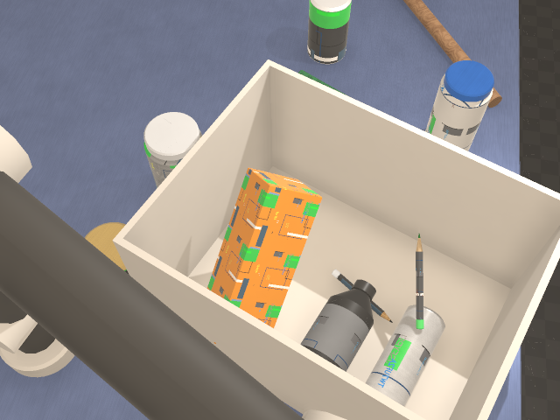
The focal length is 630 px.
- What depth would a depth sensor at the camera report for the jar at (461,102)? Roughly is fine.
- 86 centimetres
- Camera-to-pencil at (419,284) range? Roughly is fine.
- 77 centimetres
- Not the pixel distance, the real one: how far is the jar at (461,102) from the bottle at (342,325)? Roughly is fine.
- 35 centimetres
